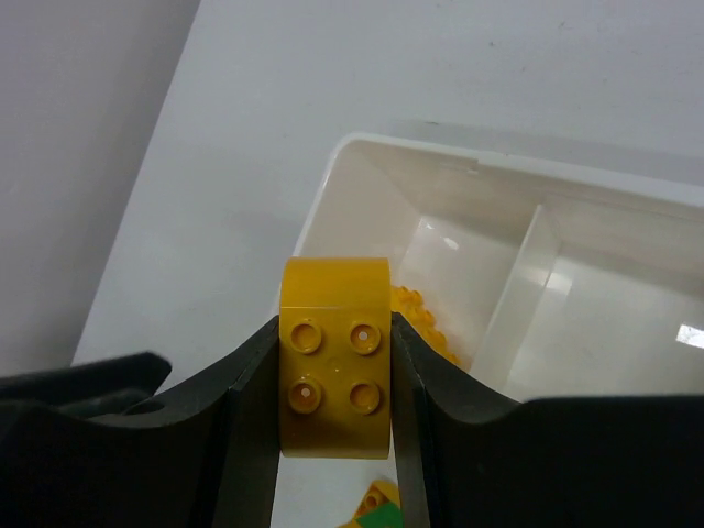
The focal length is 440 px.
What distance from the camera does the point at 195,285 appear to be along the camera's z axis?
43.3 centimetres

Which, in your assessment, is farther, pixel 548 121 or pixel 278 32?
pixel 278 32

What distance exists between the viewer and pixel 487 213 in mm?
253

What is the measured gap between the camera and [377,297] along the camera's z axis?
12.2 centimetres

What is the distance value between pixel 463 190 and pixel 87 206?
0.55m

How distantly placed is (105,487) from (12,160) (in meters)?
0.62

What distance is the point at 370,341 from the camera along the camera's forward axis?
4.69 inches

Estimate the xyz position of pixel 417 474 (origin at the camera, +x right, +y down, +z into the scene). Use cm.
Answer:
(1.1, 3.6, 7.5)

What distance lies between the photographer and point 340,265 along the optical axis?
130 mm

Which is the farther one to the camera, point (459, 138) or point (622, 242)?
point (459, 138)

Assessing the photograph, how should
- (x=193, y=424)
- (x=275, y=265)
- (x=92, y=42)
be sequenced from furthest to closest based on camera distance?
1. (x=92, y=42)
2. (x=275, y=265)
3. (x=193, y=424)

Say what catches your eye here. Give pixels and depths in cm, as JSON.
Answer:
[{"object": "yellow brick", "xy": [336, 356], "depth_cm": 11.9}]

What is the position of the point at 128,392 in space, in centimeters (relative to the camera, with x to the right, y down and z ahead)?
(-9.3, 5.1, 17.7)

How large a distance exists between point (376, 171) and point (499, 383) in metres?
0.14

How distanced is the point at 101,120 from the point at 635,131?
1.975 feet

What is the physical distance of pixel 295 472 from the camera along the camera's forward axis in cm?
31.9

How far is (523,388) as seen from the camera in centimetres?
23.8

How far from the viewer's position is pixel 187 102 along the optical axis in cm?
51.5
